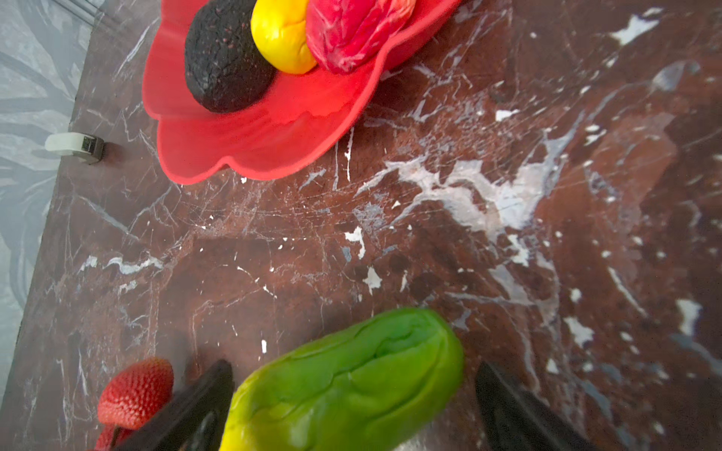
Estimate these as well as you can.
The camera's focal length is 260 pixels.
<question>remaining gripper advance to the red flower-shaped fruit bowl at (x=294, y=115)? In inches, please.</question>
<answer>5.2 inches</answer>
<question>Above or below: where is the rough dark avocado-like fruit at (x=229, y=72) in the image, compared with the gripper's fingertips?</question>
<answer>above</answer>
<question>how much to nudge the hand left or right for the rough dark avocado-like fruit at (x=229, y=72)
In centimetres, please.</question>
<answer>left by 7.6 centimetres</answer>
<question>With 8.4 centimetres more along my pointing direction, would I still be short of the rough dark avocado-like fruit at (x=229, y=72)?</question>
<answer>yes</answer>
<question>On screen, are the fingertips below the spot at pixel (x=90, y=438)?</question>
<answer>no</answer>
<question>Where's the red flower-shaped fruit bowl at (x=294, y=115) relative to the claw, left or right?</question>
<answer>left</answer>
